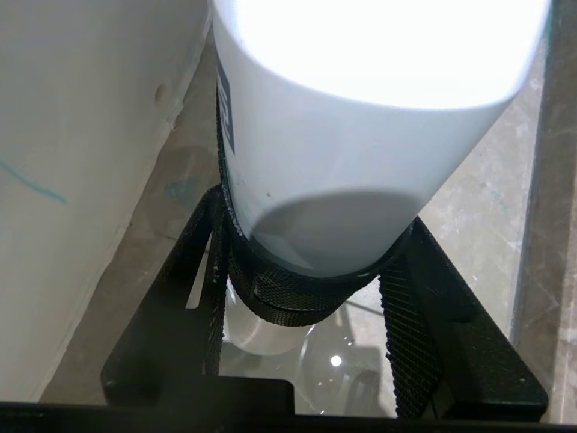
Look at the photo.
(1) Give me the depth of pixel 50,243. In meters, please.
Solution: 0.209 meters
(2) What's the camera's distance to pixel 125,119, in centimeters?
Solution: 24.3 centimeters
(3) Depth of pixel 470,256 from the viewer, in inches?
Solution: 11.1 inches
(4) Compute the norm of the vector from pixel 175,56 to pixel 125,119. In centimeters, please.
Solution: 7.4 centimeters
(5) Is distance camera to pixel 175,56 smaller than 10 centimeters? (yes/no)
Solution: No
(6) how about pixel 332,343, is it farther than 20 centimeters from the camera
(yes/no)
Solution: Yes
